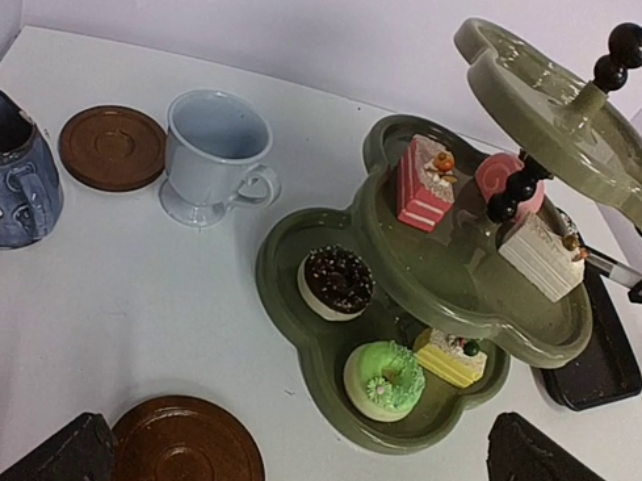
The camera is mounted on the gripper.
> To back away from the blue-grey pot at [9, 199], should the gripper move toward the right or left side of the image?
right
> Suppose the frame gets spun around a half turn. Would the white mug at [217, 139] then be to the right or left of the green doughnut at [384, 373]?
right
> If this picture were rotated 180 degrees, would the white mug at [217, 139] end up to the left or right of the green doughnut at [384, 373]?
right
> Suppose the planner mirrors the frame horizontally. Which side, right or left, holds the blue-grey pot at [9, 199]?
right
